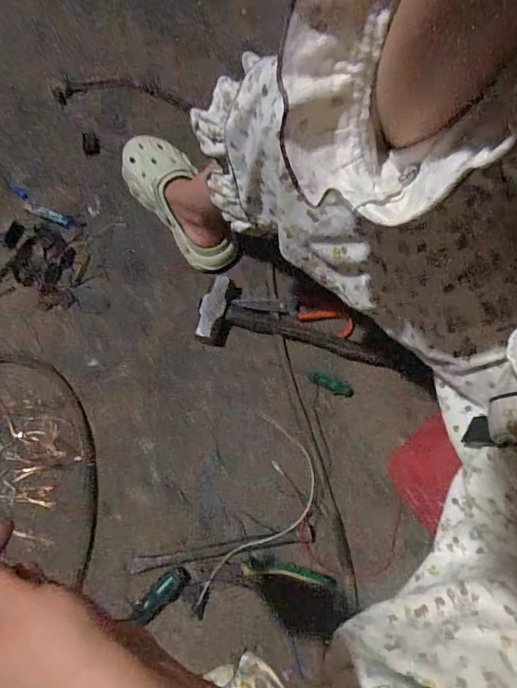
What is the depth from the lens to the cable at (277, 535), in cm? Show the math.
Edges: (267, 414), (198, 617)
True span across the view ≈ 31.9 cm
Span in pixels = √((267 - 198)² + (617 - 414)²) = 214 px
Focal length ≈ 460 px
Distance = focal length · true span / span in pixels = 460 · 31.9 / 214 = 68.6 cm
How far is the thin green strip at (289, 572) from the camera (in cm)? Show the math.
Edges: (241, 566), (334, 579)
True span across the view ≈ 13.6 cm
Span in pixels = √((334 - 241)² + (579 - 566)²) = 94 px
Distance = focal length · true span / span in pixels = 460 · 13.6 / 94 = 66.6 cm
